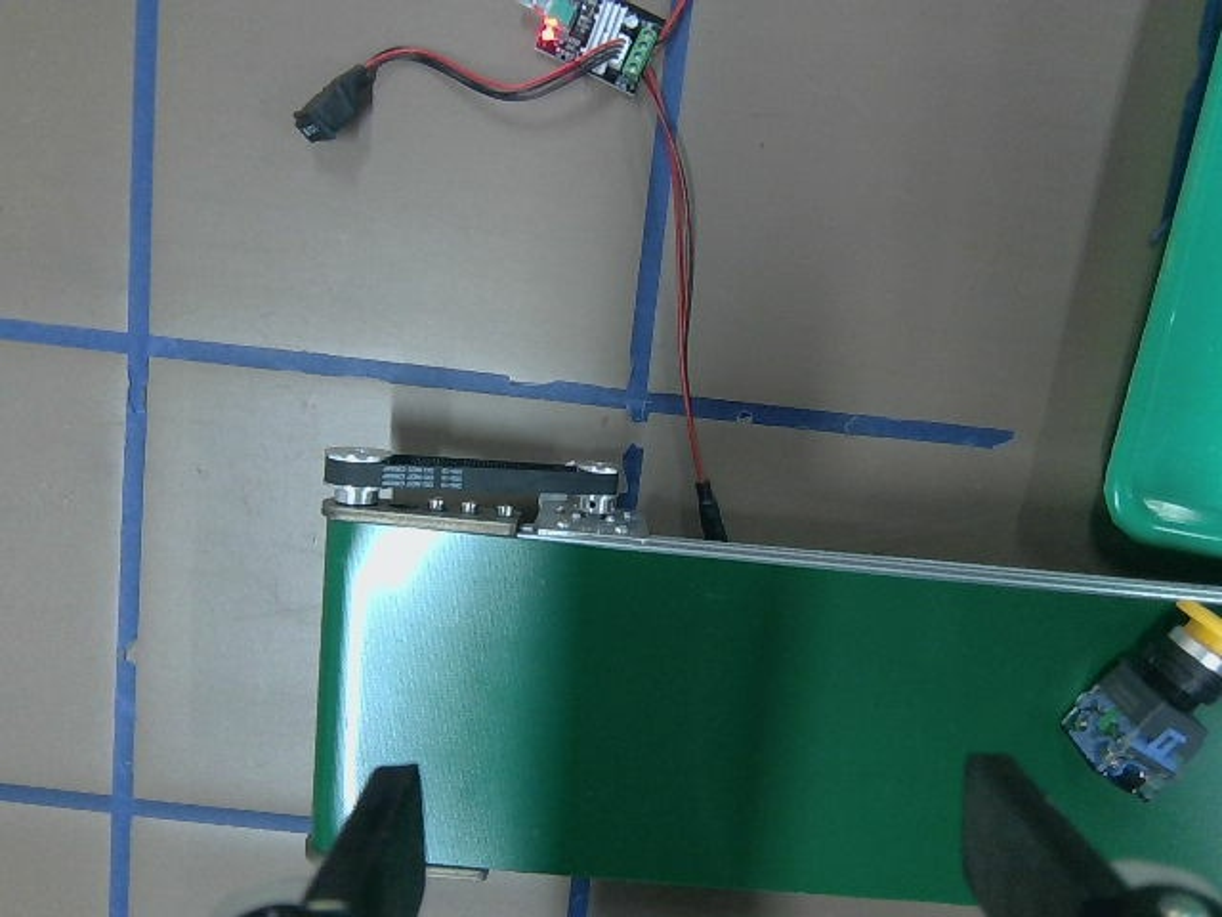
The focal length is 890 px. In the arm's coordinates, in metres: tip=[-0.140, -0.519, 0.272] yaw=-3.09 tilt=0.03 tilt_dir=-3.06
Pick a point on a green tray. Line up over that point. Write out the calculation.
Green tray: pixel (1165, 472)
Spot straight below the gripper: (637, 546)
Gap right in the image ~ 0.260 m
Gap up in the image ~ 0.016 m
Image right, in the arm's axes = (cos(yaw), sin(yaw)) = (cos(-3.09), sin(-3.09)) = (-0.999, -0.052)
Image up, in the arm's axes = (-sin(yaw), cos(yaw)) = (0.052, -0.999)
Move = gap right * image right + gap up * image up = 0.260 * (-0.999, -0.052) + 0.016 * (0.052, -0.999) = (-0.259, -0.030) m
Goal = tip + move = (-0.140, -0.519) + (-0.259, -0.030) = (-0.399, -0.549) m
Length of the move = sqrt((-0.259)**2 + (-0.030)**2) = 0.261 m
Lined up to begin with (within 0.02 m)? 0.261 >= 0.02, so no
